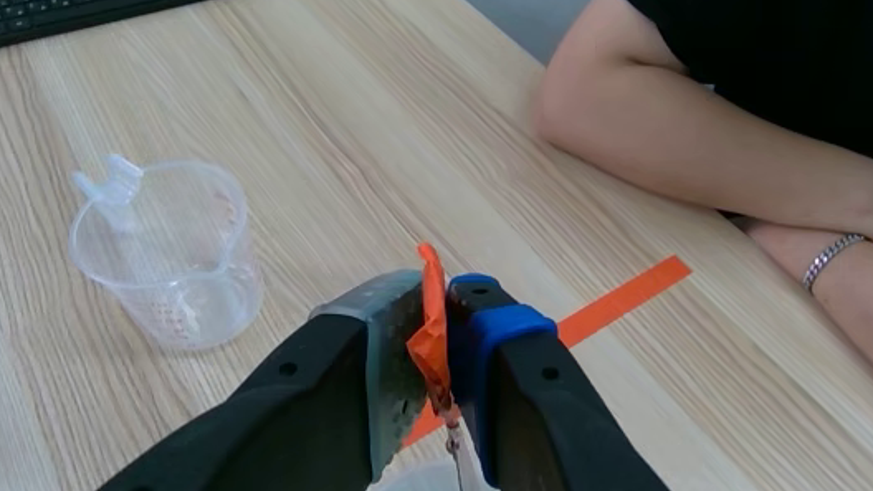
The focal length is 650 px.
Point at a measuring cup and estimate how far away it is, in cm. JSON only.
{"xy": [157, 235], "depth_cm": 40.3}
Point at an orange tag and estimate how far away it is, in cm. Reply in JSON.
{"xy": [427, 347], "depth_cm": 11.1}
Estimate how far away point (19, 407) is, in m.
0.374
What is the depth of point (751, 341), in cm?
44.2
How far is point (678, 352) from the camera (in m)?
0.432
